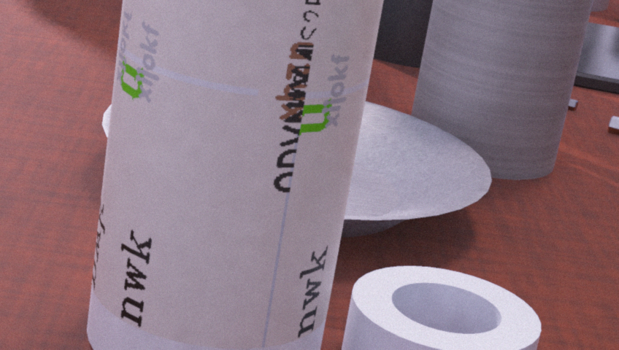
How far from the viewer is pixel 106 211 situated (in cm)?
34.5

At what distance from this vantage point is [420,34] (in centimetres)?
69.4

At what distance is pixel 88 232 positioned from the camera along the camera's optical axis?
43.0 centimetres

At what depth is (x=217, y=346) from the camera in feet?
1.107

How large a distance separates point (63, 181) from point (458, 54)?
173mm

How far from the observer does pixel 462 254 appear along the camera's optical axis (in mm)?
464

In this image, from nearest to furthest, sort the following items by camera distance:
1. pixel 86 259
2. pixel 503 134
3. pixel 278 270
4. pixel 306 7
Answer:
pixel 306 7
pixel 278 270
pixel 86 259
pixel 503 134

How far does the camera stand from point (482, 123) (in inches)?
21.28

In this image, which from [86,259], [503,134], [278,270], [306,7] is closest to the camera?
[306,7]

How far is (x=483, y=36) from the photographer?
53.0 centimetres

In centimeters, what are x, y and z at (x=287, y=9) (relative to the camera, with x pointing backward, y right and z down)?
(-30.8, -0.5, -3.9)

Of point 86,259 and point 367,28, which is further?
point 86,259

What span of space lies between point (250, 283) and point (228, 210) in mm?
21

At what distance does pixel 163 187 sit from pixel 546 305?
6.38 inches

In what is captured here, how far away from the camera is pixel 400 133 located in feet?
1.756

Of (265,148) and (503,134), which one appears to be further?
(503,134)

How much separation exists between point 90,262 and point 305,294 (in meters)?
0.094

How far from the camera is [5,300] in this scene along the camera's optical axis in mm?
376

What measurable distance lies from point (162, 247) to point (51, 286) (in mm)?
72

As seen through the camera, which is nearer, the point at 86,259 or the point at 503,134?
the point at 86,259

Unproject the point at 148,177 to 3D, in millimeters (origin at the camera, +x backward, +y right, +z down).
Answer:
(-328, -40, 1)

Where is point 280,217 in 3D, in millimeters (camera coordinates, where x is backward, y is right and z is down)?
(-329, -7, 11)

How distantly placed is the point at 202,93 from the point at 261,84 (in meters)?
0.015
